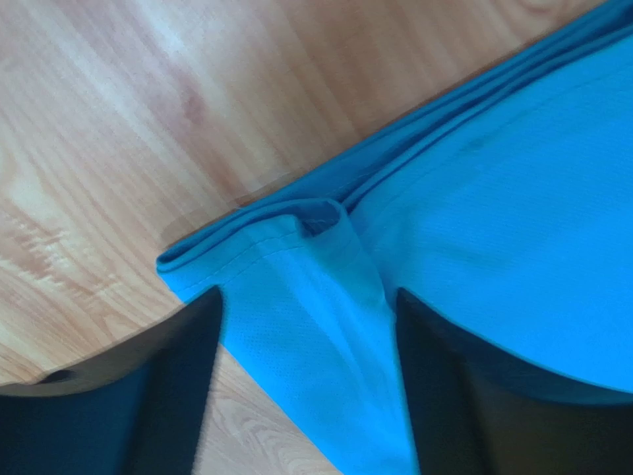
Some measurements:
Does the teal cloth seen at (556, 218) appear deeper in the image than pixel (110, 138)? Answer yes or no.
Yes.

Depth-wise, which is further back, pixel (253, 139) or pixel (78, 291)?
My answer is pixel (78, 291).

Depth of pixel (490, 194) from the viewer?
It's 0.167 m away.

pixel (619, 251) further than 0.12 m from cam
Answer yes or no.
Yes.

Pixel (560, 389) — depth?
It's roughly 0.066 m from the lens.

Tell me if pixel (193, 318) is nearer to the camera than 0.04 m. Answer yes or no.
No.

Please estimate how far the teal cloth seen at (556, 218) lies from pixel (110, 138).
Approximately 0.174 m.

